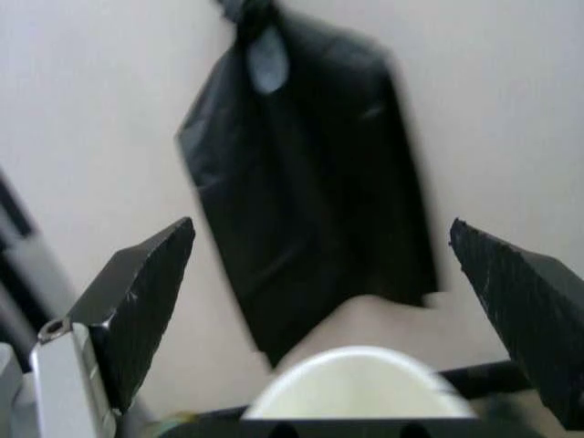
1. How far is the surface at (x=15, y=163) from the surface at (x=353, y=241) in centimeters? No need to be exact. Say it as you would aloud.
sixty-nine centimetres
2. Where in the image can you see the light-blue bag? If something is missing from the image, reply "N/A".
N/A
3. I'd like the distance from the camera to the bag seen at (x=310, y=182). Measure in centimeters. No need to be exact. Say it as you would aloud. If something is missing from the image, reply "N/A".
forty-three centimetres
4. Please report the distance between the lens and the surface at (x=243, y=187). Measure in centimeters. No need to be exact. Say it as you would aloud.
forty-three centimetres
